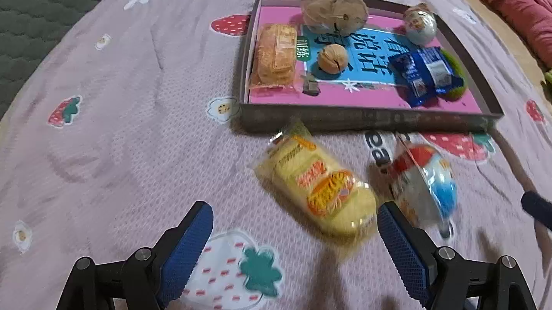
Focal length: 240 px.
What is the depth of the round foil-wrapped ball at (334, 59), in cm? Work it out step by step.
True size ≈ 3.2 cm
Edges: (317, 59), (348, 59)
Size in pixels = 348 − 317 = 31 px
Distance = focal length × true size ÷ size in pixels = 240 × 3.2 ÷ 31 = 24.8 cm
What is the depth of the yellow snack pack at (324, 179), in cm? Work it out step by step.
True size ≈ 4.0 cm
Edges: (299, 206), (339, 163)
Size in pixels = √((339 − 299)² + (206 − 163)²) = 59 px
Distance = focal length × true size ÷ size in pixels = 240 × 4.0 ÷ 59 = 16.3 cm
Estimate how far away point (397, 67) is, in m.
0.259
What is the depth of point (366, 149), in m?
0.209
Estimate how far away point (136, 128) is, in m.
0.190
